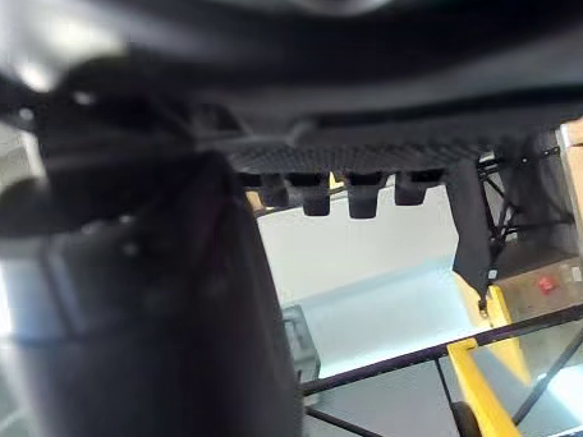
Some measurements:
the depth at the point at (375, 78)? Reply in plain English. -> The z-distance from the camera to the point at (375, 78) is 0.053 metres.
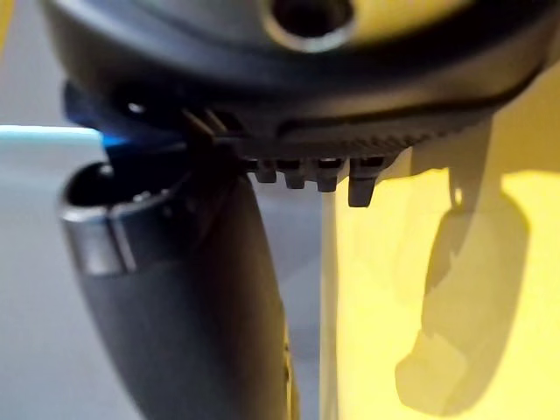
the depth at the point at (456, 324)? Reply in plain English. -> The z-distance from the camera to the point at (456, 324) is 0.088 metres.
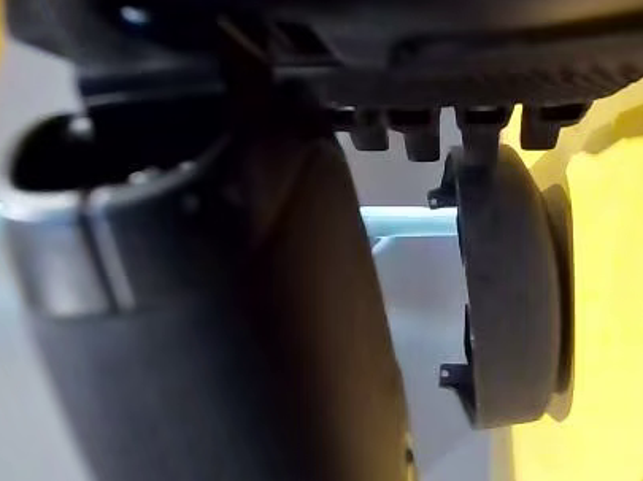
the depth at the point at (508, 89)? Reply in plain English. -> The z-distance from the camera to the point at (508, 89) is 0.063 metres.
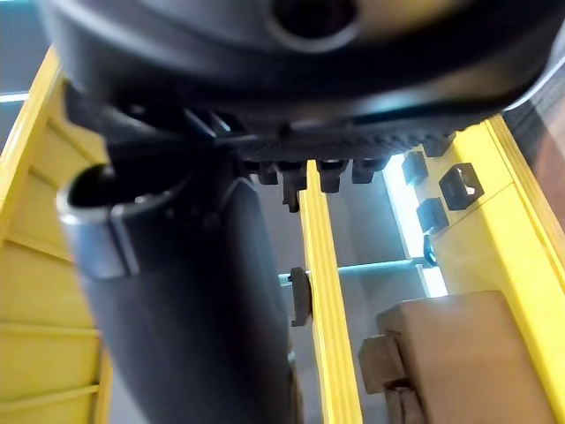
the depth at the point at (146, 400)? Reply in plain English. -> The z-distance from the camera to the point at (146, 400) is 0.057 metres.
